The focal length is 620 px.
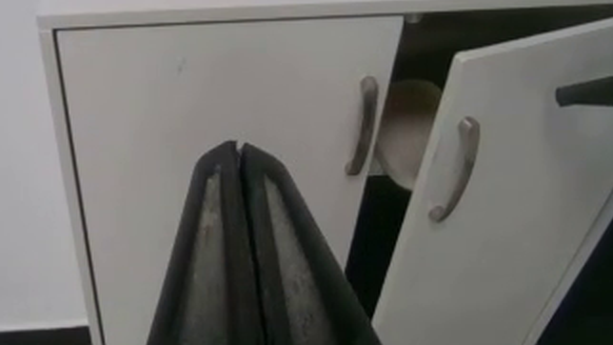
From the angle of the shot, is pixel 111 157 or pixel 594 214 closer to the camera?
pixel 111 157

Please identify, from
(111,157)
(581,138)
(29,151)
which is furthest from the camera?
(29,151)

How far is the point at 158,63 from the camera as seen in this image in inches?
14.99

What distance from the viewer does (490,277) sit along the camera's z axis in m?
0.580

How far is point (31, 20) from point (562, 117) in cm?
46.8

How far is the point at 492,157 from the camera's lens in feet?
1.542

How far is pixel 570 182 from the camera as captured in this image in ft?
1.745

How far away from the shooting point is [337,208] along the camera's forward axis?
0.509 meters

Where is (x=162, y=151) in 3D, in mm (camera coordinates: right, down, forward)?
(-99, -15, 425)

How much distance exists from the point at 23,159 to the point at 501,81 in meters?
0.516

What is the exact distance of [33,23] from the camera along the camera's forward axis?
1.931 ft

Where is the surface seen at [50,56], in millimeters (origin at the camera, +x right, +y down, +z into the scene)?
(-151, -70, 355)

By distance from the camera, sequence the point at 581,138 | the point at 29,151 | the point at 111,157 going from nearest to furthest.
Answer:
the point at 111,157 → the point at 581,138 → the point at 29,151

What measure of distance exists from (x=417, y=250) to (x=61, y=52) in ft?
1.001

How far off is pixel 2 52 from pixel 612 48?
523 millimetres

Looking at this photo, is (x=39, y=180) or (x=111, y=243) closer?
(x=111, y=243)

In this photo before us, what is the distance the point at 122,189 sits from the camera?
43.7 cm

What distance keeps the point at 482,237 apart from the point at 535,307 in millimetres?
159

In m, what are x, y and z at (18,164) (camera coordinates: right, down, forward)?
(-0.333, -0.010, 0.685)

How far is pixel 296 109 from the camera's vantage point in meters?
0.435

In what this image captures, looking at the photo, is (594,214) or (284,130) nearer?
(284,130)

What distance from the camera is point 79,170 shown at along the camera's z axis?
0.415 m

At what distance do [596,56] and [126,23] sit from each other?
30.2 cm
